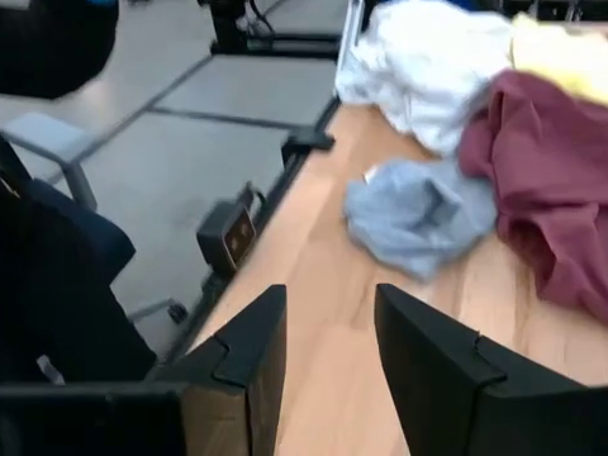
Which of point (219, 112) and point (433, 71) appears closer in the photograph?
point (433, 71)

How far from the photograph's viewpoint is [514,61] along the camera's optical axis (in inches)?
17.43

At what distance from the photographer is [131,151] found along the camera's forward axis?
6.858ft

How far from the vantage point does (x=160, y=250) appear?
1.562m

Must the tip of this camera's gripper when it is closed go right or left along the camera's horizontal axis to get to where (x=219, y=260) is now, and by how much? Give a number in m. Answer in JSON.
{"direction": "left", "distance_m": 0.078}

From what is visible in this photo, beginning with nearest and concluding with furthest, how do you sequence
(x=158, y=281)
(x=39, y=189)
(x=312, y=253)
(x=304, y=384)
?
1. (x=304, y=384)
2. (x=312, y=253)
3. (x=39, y=189)
4. (x=158, y=281)

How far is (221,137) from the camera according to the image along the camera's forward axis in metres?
2.095

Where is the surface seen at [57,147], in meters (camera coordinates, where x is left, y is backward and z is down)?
(0.504, -0.812, -0.164)

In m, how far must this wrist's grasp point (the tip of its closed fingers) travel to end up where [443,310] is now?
0.235

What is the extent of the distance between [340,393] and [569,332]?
0.169 meters

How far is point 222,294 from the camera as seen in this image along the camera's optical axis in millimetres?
348

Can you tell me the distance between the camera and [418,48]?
1.501 ft

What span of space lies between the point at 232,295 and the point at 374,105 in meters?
0.335

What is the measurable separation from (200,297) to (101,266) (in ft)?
1.863

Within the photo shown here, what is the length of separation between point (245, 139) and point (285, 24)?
1.502m

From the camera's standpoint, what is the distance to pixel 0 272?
57.6cm

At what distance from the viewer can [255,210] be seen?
1.378 feet

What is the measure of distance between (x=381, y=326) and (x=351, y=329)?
22.1cm

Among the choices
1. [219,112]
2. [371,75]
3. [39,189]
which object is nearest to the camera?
[371,75]

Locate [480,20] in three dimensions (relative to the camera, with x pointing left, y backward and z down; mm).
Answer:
(-201, -471, -236)

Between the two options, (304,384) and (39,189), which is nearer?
(304,384)

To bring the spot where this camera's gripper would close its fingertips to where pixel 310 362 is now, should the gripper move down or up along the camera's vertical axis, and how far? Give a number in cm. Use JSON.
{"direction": "down", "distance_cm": 7.9}

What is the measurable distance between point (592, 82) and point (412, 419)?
0.430 metres

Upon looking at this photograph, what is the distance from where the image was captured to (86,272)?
69.1 centimetres

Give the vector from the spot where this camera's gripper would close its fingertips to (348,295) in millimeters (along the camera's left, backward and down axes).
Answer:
(-30, -226, 37)

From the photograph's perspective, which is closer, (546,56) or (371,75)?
(546,56)

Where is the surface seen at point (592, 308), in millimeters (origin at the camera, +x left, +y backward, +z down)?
(-203, -294, 57)
